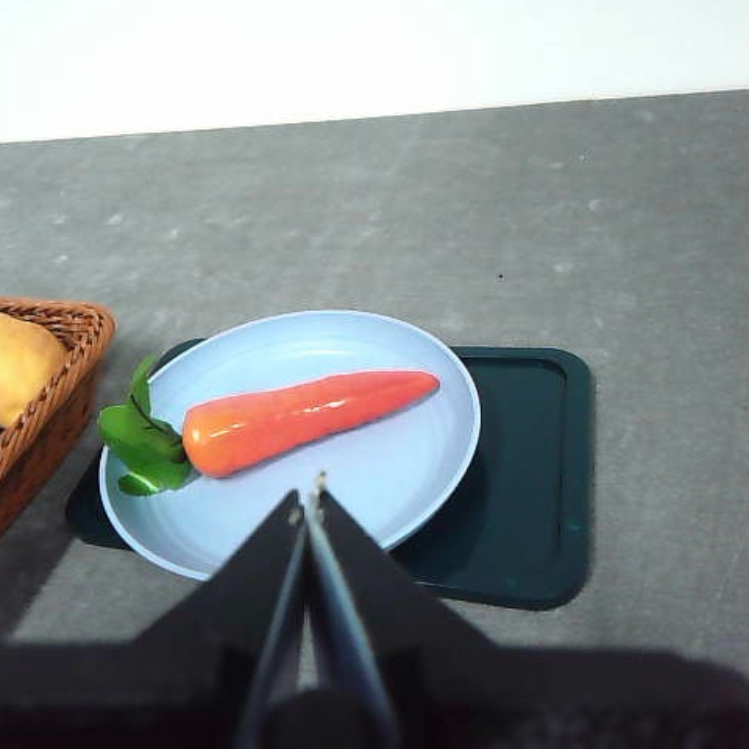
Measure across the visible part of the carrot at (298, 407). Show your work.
Physical span ≈ 12.2 cm
Edge pixels: (185, 450), (398, 370)
Span in the image = √((398 − 185)² + (450 − 370)²) = 228 px
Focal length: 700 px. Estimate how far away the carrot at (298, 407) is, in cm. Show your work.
Depth = focal length × physical span ÷ span in the image = 700 × 12.2 ÷ 228 = 37.5 cm
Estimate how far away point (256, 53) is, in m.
0.732
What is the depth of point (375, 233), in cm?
56.0
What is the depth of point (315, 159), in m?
0.686
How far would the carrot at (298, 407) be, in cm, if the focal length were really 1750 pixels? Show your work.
Depth = focal length × physical span ÷ span in the image = 1750 × 12.2 ÷ 228 = 93.6 cm
